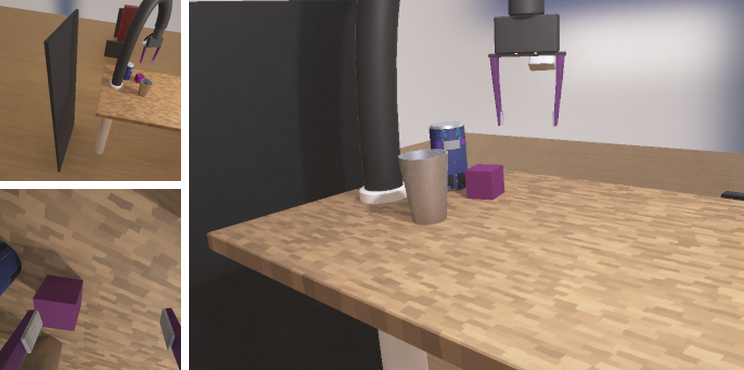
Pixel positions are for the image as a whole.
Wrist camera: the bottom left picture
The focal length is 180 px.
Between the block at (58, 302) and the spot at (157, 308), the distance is 15.3 cm.
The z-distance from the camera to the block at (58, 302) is 21.8 cm.
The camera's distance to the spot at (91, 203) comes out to 19.4 cm.
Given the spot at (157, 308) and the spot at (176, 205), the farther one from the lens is the spot at (176, 205).
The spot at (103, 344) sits 34.2 cm from the camera.
